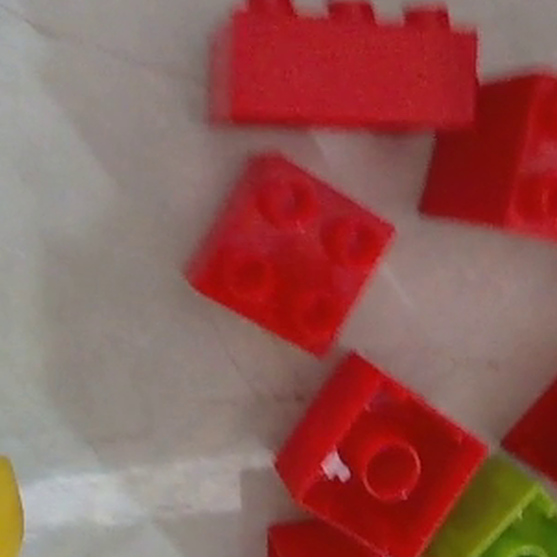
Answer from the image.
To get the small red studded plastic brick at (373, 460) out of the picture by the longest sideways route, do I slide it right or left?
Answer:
left
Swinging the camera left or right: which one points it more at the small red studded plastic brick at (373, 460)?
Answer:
right
